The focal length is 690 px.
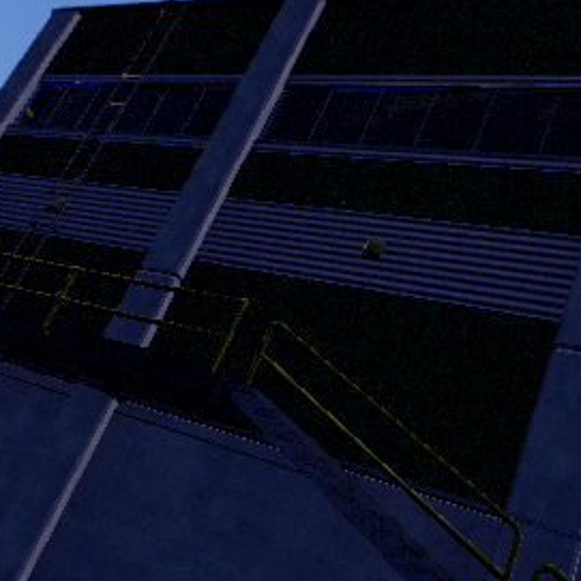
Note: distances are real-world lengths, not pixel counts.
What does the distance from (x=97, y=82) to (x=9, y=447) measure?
31.9 feet

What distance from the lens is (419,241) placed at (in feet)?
37.9

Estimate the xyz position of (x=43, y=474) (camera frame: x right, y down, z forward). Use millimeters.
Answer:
(-4236, 3225, 11935)

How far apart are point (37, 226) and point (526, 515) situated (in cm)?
1239

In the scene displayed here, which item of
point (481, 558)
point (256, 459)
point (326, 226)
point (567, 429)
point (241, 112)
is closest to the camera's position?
point (481, 558)

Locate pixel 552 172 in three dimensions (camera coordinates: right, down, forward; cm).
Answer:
(431, -190, 1117)

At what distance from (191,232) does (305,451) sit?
7.13 meters

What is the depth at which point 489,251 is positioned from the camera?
428 inches

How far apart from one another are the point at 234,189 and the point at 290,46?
3722 millimetres

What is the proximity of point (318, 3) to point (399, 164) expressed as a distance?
17.7 ft

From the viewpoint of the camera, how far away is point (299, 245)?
495 inches

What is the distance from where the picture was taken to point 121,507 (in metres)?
11.2

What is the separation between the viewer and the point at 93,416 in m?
12.2

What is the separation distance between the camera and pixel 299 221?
1288 cm

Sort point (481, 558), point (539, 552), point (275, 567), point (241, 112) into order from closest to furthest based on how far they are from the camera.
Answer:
point (481, 558), point (539, 552), point (275, 567), point (241, 112)

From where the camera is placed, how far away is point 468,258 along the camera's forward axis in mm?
10968

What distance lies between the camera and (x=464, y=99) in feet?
42.6

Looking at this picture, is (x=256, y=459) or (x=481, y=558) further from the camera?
(x=256, y=459)

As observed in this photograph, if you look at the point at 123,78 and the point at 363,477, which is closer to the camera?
the point at 363,477

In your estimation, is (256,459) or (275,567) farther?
(256,459)

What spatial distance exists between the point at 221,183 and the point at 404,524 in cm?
775

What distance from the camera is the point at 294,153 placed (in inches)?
547

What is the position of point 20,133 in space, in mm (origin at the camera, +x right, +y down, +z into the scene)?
(-6881, -3954, 18434)
